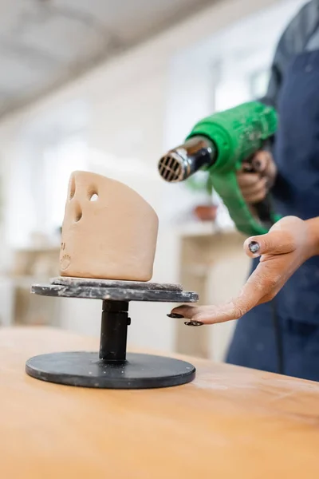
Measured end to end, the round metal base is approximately 7.1 in.
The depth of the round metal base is 31.6 in.
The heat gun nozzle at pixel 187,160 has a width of 1.4 in.
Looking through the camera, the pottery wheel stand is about 34.0 in away.
